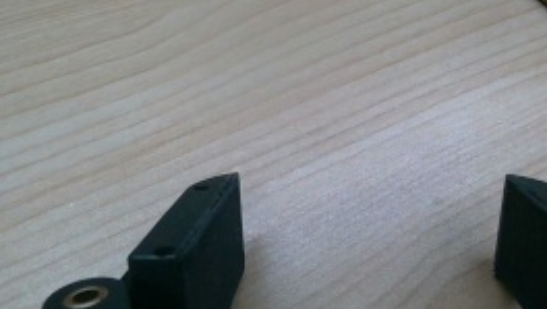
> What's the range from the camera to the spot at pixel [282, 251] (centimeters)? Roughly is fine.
Looks like 11 centimeters.
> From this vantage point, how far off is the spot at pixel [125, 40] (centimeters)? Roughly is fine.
It's about 15 centimeters away.
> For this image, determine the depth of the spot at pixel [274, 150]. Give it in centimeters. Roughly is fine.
The spot at pixel [274, 150] sits about 12 centimeters away.
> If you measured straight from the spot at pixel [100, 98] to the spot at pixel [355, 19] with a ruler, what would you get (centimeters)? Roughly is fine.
8 centimeters
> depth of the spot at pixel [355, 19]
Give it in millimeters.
Roughly 151 millimeters from the viewpoint.
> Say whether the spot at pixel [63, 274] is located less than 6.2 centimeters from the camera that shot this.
No
